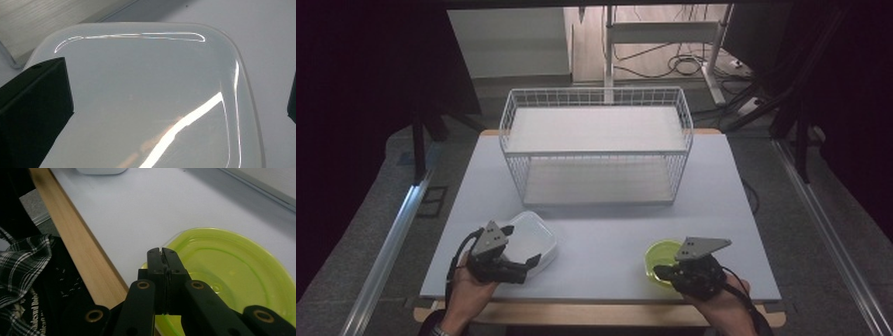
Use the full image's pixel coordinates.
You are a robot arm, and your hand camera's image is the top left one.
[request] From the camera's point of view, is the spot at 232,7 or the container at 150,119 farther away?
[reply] The spot at 232,7 sits farther back.
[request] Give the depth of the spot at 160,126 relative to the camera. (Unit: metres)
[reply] Roughly 0.182 m.
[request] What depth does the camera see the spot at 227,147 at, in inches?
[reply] It's roughly 6.7 in from the lens.
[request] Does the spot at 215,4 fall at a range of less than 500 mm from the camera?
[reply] yes
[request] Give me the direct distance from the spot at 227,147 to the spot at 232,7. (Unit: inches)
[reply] Looks like 6.4 in.
